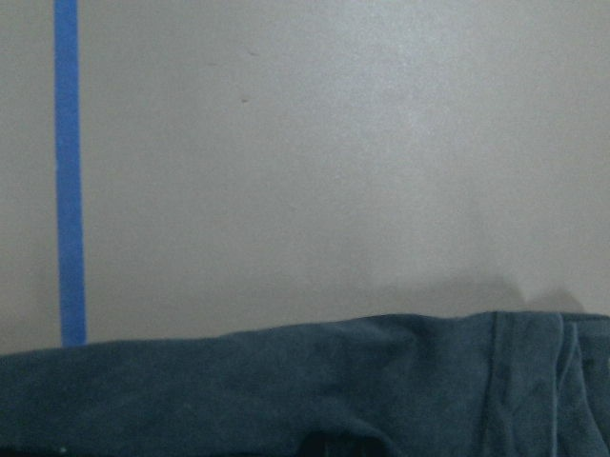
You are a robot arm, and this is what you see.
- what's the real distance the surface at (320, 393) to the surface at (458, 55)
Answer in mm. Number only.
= 154
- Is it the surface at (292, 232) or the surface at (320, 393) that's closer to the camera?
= surface at (320, 393)
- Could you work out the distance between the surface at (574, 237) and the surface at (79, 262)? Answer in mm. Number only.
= 207
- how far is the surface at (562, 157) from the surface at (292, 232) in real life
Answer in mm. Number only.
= 123
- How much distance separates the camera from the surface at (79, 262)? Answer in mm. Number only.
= 177
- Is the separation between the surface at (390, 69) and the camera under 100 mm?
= no
